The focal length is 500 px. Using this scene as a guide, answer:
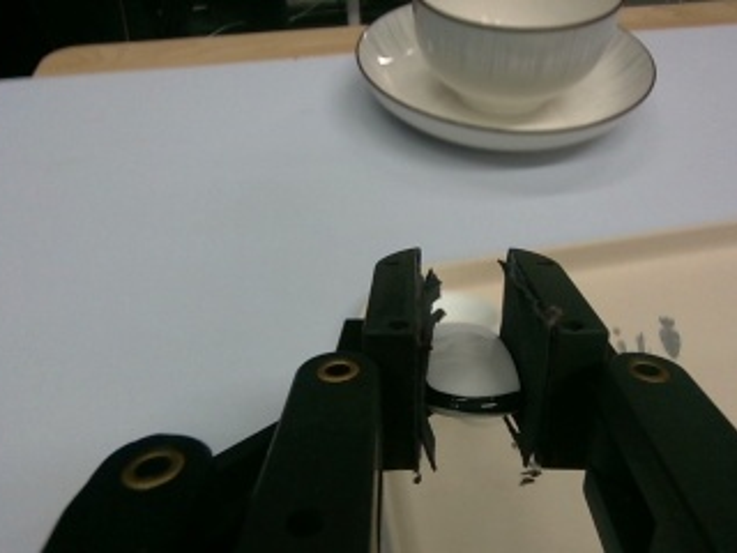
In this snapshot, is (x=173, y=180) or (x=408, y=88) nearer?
(x=173, y=180)

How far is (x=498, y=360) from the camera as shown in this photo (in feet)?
0.30

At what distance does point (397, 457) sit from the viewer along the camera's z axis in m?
0.08

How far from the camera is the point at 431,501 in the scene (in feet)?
0.51

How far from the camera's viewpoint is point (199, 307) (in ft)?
0.72

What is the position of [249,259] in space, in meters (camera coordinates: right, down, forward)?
(-0.055, -0.008, 0.238)

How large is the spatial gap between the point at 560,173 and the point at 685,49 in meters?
0.20

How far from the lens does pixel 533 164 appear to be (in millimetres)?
275

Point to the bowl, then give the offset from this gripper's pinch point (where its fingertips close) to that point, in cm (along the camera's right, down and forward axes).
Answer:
(517, 54), offset (5.0, -11.4, 12.2)

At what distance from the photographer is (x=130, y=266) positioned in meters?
0.24

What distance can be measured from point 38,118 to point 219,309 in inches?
8.27

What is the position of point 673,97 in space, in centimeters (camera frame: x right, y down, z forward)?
(20.5, -12.0, 31.6)

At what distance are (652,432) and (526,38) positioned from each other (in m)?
0.22

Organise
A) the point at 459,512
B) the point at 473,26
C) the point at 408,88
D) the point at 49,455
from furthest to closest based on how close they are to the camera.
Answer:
the point at 408,88 → the point at 473,26 → the point at 49,455 → the point at 459,512

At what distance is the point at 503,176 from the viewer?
26.9cm

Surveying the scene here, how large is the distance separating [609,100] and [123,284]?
11.10 inches

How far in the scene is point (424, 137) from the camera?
0.30 metres

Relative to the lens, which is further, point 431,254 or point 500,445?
point 431,254
